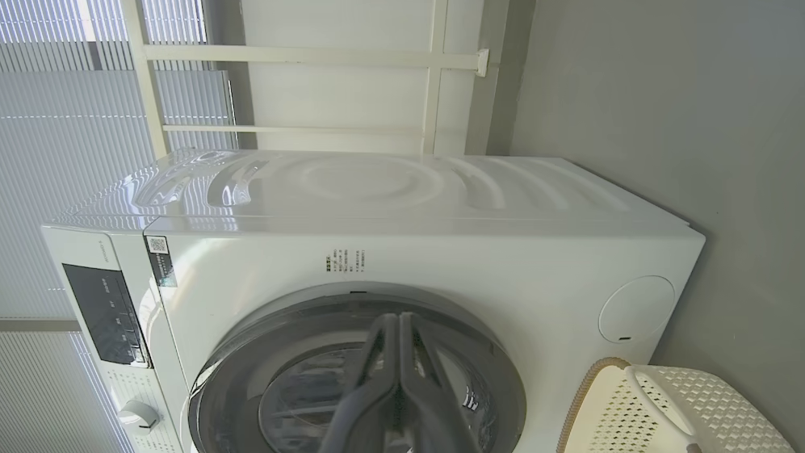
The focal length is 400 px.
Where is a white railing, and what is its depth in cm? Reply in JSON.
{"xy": [435, 59], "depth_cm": 108.3}
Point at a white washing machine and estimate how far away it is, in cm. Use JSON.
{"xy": [237, 259], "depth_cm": 41.5}
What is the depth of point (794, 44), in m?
0.380
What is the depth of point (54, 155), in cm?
102.7
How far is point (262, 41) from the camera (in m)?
1.027
